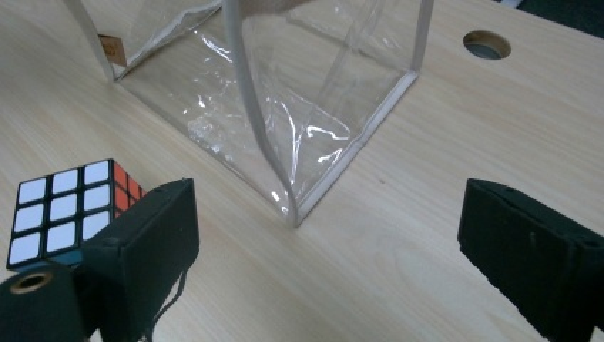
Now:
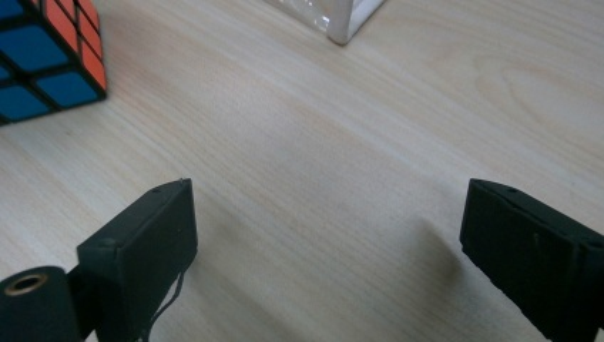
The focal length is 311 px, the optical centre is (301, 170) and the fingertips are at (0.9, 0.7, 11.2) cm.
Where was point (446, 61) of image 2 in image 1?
[359, 240]
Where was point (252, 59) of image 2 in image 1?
[240, 235]
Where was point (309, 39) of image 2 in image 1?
[277, 220]
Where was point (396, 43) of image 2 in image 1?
[330, 224]
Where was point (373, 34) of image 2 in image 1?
[317, 217]
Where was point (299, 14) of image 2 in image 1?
[273, 200]
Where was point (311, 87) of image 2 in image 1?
[273, 259]
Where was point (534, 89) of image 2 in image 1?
[411, 262]
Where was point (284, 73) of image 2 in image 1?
[258, 247]
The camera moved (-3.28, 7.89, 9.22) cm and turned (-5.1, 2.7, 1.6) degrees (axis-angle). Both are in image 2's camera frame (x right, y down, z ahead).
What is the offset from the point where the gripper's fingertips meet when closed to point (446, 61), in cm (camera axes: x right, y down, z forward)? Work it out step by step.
Same point in image 1: (359, 240)
Lens distortion: small
Without the rotation = (359, 240) rotated by (5.1, -2.7, -1.6) degrees = (345, 210)
Disparity in y = 210 − 61 = 149 px
Pixels from centre = 210 − 170 = 40 px
Depth = (focal length × move down − pixels from centre × move ahead) ÷ disparity = (311 × 7.89 − 40 × 9.22) ÷ 149 = (2453.79 − 368.8) ÷ 149 = 2084.99 ÷ 149 = 14.0 cm
Right of the camera = (x − centre x) × depth ÷ focal length = (446 − 301) × 14.0 ÷ 311 = 6.5 cm
Down from the camera = (y − centre y) × depth ÷ focal length = (61 − 170) × 14.0 ÷ 311 = -4.9 cm
Offset = (right, down, depth) − fingertips = (6.5, -4.9, 14.0) − (0.9, 0.7, 11.2) = (5.6, -5.6, 2.8) cm
Between the fingers? no
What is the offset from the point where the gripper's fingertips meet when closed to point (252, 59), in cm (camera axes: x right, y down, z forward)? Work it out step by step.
Same point in image 1: (240, 235)
Lens distortion: small
Without the rotation = (240, 235) rotated by (5.1, -2.7, -1.6) degrees = (227, 209)
Disparity in y = 209 − 59 = 150 px
Pixels from centre = 209 − 170 = 39 px
Depth = (focal length × move down − pixels from centre × move ahead) ÷ disparity = (311 × 7.89 − 39 × 9.22) ÷ 150 = (2453.79 − 359.58) ÷ 150 = 2094.21 ÷ 150 = 14.0 cm
Right of the camera = (x − centre x) × depth ÷ focal length = (252 − 301) × 14.0 ÷ 311 = -2.2 cm
Down from the camera = (y − centre y) × depth ÷ focal length = (59 − 170) × 14.0 ÷ 311 = -5.0 cm
Offset = (right, down, depth) − fingertips = (-2.2, -5.0, 14.0) − (0.9, 0.7, 11.2) = (-3.1, -5.7, 2.8) cm
Between the fingers? no
